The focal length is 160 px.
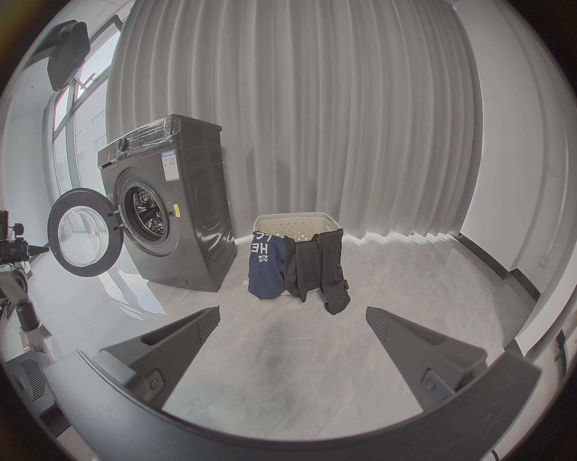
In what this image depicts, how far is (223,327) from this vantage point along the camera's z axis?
59.5 cm

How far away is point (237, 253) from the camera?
109.4 cm

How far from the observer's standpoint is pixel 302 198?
1095mm

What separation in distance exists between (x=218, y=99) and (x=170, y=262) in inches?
39.20

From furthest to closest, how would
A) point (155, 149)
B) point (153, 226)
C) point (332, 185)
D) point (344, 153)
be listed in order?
1. point (332, 185)
2. point (344, 153)
3. point (153, 226)
4. point (155, 149)

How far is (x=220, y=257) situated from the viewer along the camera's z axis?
0.820 m

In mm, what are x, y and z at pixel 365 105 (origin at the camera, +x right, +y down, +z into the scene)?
(496, -811, 780)

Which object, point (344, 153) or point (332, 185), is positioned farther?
point (332, 185)

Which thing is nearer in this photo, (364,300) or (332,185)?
(364,300)

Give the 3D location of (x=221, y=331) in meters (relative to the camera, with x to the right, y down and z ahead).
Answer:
(-0.293, 0.443, 0.580)

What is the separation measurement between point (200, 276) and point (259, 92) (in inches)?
43.57

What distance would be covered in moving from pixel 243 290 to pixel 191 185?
58.2 cm

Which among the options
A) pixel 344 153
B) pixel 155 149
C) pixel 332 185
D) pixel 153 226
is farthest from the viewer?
pixel 332 185

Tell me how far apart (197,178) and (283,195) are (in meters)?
0.625

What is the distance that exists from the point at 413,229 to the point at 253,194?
142.4cm

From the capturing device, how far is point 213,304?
710mm

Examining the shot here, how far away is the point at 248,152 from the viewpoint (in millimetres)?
954

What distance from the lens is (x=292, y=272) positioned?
605 mm

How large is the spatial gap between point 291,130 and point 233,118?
40.1 cm

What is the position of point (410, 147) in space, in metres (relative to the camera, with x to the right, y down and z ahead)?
(0.865, -0.594, 0.861)

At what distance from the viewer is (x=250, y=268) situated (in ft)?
2.035

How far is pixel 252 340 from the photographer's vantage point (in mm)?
552

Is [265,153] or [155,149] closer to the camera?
[155,149]
